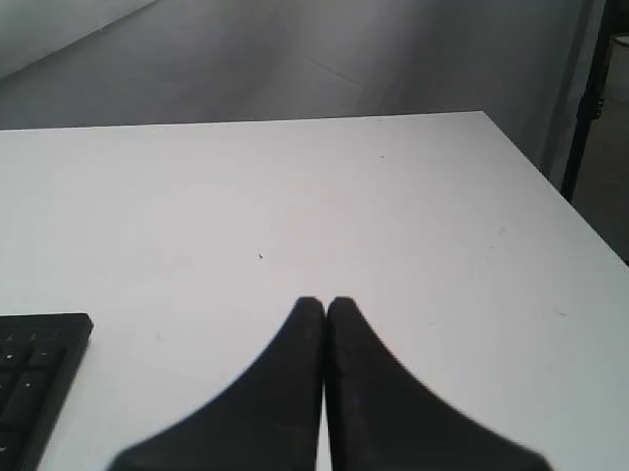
**Locate the dark stand pole and estimate the distance from the camera (cm). It may not be in the frame, in which case answer 'None'.**
<592, 83>, 77.9 centimetres

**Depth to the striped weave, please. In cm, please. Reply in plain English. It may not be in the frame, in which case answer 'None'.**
None

**What's the length of the vector from point <59, 174> to point <268, 269>? In cm, please. Reply in plain English.**
Measured in 3D, the distance from point <59, 174> to point <268, 269> is 26.5 centimetres.

